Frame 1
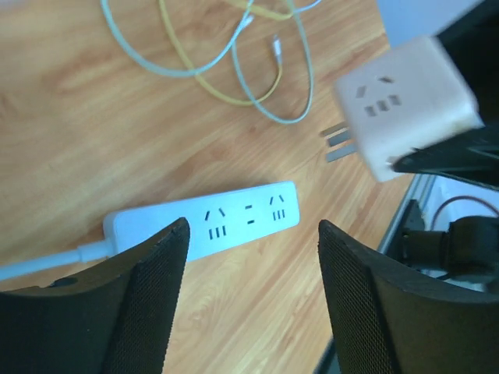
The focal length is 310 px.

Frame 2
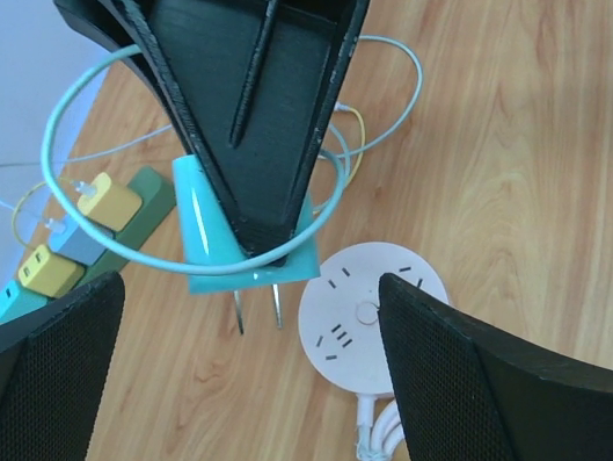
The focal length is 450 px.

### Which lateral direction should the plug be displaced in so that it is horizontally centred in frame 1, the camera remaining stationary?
left

